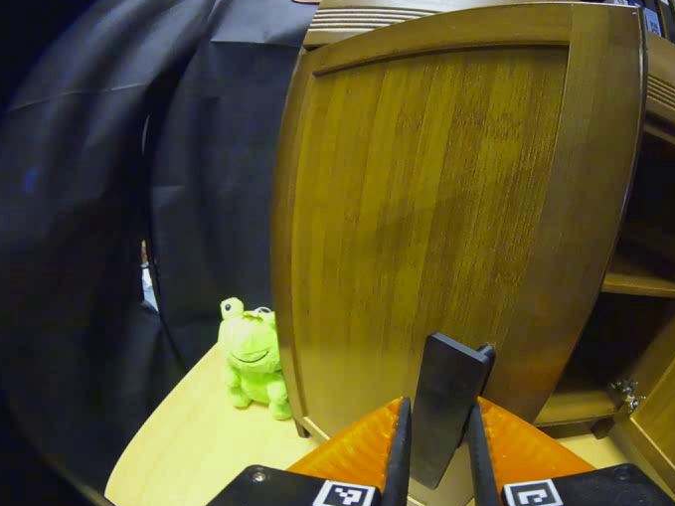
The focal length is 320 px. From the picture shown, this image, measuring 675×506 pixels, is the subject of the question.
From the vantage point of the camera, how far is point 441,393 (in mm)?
109

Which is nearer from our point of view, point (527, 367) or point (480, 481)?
point (480, 481)

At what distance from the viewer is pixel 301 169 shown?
170mm

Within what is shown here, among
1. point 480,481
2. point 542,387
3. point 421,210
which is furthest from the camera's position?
point 421,210

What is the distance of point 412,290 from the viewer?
0.425 feet

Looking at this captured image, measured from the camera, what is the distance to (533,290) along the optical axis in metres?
0.085

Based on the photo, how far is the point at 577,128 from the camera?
66mm

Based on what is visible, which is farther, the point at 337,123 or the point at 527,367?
the point at 337,123

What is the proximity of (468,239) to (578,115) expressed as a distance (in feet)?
0.200

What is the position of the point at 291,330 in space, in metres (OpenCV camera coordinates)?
(-0.035, 0.061, 0.219)

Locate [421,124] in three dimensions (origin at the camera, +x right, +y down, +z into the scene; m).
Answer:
(0.030, -0.058, 0.114)

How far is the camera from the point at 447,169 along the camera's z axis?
0.351ft

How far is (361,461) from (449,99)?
145 millimetres

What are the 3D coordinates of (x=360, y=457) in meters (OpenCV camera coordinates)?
(0.001, 0.073, 0.082)

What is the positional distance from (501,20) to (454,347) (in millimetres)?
139

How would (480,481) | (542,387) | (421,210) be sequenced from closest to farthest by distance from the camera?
(480,481), (542,387), (421,210)

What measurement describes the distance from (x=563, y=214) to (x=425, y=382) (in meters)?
0.089

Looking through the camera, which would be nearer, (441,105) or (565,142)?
(565,142)

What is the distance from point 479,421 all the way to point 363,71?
17.3cm

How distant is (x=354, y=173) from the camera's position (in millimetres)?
144

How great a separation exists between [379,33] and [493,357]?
162mm

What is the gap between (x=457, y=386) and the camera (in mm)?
102

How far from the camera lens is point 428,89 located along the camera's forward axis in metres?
0.108
